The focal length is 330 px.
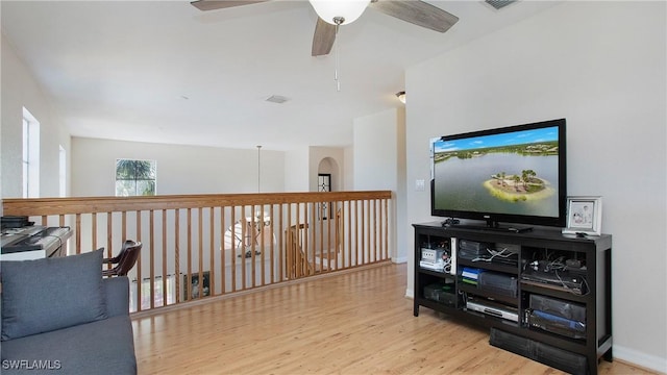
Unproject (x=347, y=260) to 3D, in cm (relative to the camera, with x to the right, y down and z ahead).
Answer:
(25, 131, 592)

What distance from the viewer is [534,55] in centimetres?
254

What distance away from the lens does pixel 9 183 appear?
2793 millimetres

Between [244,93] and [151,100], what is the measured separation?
1378 millimetres

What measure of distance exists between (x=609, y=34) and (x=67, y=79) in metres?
5.06

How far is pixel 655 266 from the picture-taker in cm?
203

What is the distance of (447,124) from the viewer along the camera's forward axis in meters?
3.16

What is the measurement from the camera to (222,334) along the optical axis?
262cm

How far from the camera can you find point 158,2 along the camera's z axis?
2273mm

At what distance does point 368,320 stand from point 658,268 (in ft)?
6.55

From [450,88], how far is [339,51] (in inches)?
43.6

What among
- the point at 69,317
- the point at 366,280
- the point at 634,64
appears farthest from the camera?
the point at 366,280

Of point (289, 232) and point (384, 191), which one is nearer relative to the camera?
point (289, 232)

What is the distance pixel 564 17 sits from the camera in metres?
2.37

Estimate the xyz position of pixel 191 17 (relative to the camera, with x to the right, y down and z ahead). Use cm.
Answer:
(-106, -127, 247)

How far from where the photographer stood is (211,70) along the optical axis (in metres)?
3.52

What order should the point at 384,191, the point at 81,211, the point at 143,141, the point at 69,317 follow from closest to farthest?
the point at 69,317, the point at 81,211, the point at 384,191, the point at 143,141

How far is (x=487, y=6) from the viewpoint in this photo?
2.40m

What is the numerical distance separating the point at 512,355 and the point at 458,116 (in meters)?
1.99

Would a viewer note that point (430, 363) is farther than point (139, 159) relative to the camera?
No

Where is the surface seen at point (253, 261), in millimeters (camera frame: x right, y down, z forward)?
(-918, 858, 3816)

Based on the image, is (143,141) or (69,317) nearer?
(69,317)

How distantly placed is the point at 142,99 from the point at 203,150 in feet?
15.8
